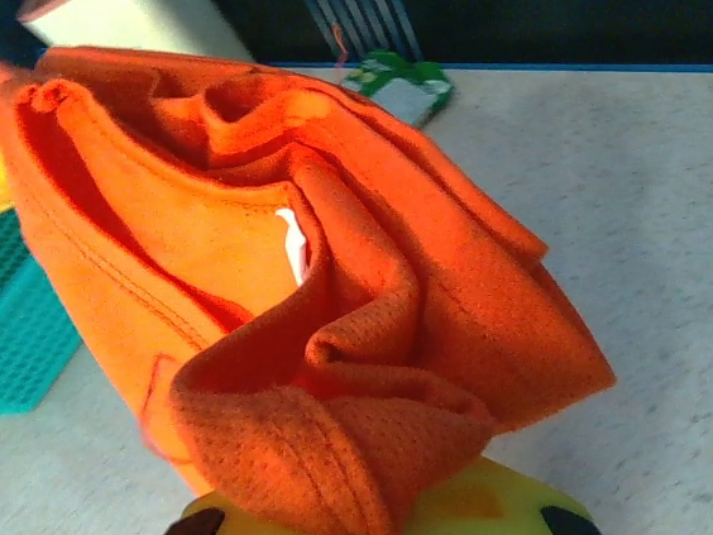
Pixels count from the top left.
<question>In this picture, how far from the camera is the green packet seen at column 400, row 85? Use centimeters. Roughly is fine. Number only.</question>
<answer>46</answer>
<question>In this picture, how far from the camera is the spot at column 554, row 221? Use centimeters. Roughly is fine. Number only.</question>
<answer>35</answer>
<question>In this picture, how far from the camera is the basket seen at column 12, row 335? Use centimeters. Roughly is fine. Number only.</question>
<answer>46</answer>
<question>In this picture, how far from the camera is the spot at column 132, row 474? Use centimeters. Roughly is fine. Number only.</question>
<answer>41</answer>
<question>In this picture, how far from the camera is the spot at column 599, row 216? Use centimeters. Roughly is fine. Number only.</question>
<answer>33</answer>
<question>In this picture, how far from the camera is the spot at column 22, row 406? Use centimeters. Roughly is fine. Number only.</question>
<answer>50</answer>
